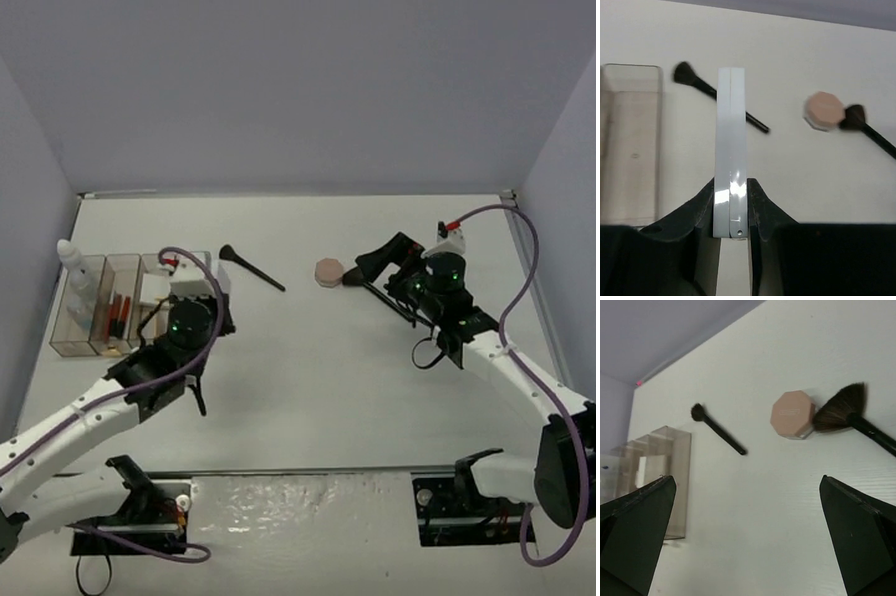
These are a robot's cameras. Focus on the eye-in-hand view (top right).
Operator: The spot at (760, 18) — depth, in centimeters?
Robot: Its depth is about 53.7 cm.
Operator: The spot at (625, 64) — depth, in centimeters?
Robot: Its depth is about 34.2 cm.
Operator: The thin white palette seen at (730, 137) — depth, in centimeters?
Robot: Its depth is about 12.4 cm.
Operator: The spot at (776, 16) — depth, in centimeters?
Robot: Its depth is about 55.0 cm.
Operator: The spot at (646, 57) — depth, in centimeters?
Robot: Its depth is about 43.0 cm.
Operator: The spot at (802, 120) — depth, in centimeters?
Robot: Its depth is about 44.1 cm.
